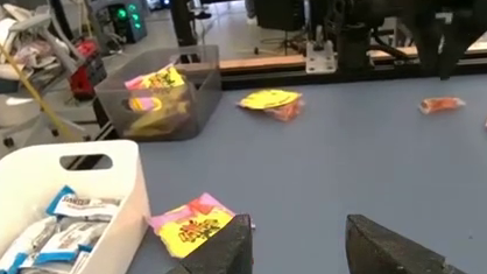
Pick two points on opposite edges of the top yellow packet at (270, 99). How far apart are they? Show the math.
Actual size ≈ 8.7 cm
Opposite edges: (242, 99), (296, 99)
Size in pixels = 296 - 242 = 54 px
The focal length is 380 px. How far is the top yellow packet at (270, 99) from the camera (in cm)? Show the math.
Distance from the camera = focal length · actual size / size in pixels = 380 · 8.7 / 54 = 61.2 cm
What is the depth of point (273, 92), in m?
0.61
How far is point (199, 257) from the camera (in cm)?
7.7
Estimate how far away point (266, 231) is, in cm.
35.9
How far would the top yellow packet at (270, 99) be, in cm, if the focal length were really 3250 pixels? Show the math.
Distance from the camera = focal length · actual size / size in pixels = 3250 · 8.7 / 54 = 523.6 cm
